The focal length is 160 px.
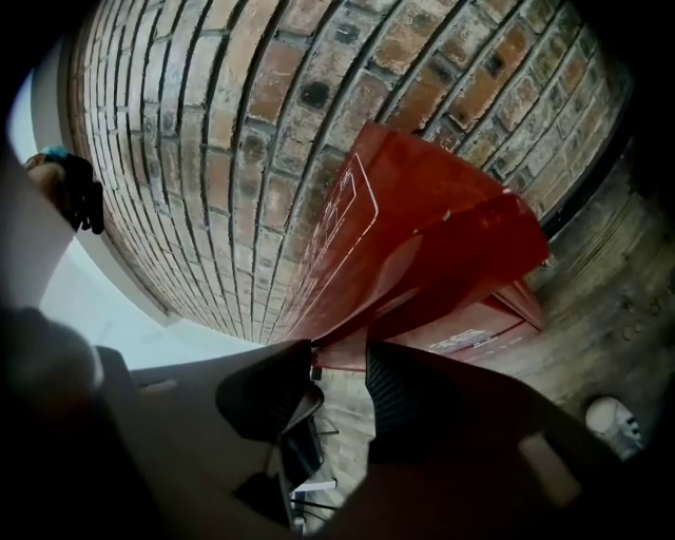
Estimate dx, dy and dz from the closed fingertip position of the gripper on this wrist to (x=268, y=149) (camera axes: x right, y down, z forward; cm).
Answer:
(-9.4, -21.8, 8.1)

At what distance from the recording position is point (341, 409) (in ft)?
2.691

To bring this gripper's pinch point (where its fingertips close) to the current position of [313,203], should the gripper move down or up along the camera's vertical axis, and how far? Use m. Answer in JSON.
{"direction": "up", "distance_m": 0.155}

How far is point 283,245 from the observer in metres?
0.329

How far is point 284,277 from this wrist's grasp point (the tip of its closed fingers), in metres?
0.344

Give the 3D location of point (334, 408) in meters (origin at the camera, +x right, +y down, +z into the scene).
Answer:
(-0.026, 1.004, 0.877)

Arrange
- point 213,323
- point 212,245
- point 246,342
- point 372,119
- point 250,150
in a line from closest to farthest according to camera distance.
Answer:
point 372,119, point 250,150, point 212,245, point 213,323, point 246,342

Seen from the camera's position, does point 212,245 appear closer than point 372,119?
No

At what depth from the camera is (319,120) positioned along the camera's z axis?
0.527 feet

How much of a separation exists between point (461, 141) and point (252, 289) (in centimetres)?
61.7

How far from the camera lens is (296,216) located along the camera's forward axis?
0.901 feet

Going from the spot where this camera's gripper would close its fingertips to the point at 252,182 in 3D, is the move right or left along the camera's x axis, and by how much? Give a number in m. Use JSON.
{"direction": "left", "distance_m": 0.134}

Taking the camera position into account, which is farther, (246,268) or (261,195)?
(246,268)

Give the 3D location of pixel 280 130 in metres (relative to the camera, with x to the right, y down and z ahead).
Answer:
(-0.079, -0.180, 0.168)

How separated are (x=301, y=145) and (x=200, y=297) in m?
0.791

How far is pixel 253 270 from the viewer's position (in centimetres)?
40.4

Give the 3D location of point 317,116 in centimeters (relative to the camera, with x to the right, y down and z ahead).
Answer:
(-2.6, -18.7, 15.7)

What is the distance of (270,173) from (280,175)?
1.6 cm

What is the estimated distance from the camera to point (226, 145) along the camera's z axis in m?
0.177

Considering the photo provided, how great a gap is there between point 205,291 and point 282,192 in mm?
596

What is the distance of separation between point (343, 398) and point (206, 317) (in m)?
1.037

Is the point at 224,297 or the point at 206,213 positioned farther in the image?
the point at 224,297

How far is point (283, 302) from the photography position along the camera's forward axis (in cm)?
53.0

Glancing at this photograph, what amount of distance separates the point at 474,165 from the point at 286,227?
0.340 meters

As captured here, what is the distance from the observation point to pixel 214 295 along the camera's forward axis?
55.6 centimetres

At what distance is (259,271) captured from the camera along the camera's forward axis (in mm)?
406

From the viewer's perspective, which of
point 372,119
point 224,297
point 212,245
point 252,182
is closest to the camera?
point 372,119
